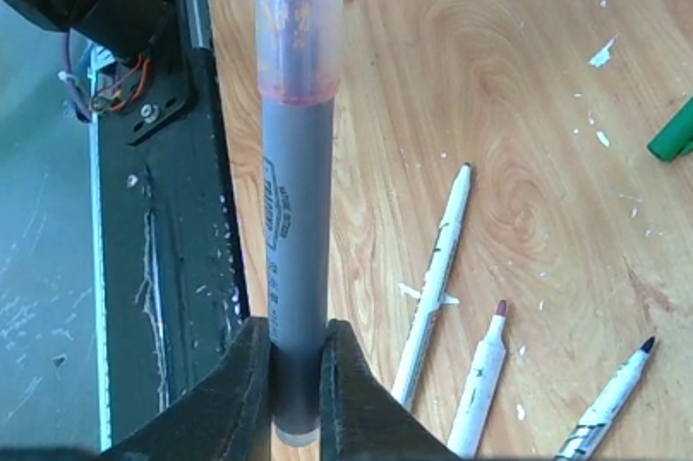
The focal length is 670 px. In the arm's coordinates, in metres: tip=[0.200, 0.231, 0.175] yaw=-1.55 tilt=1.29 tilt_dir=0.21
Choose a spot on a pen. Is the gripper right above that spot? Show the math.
Pen: pixel (597, 420)
Spot straight below the gripper: (535, 415)
Error right in the picture ≈ 0.026 m
Error up in the picture ≈ -0.006 m
Picture right, in the arm's axes = (cos(yaw), sin(yaw)) = (cos(-1.55), sin(-1.55)) = (0.021, -1.000)
Picture up, in the arm's axes = (-sin(yaw), cos(yaw)) = (1.000, 0.021)
Move = error right × picture right + error up × picture up = 0.026 × (0.021, -1.000) + (-0.006) × (1.000, 0.021) = (-0.005, -0.026) m
New position = tip + move = (0.200, 0.231) + (-0.005, -0.026) = (0.195, 0.205) m
Distance to move = √((-0.005)² + (-0.026)²) = 0.026 m
Lined up (within 0.02 m)? 0.026 ≥ 0.02, so no
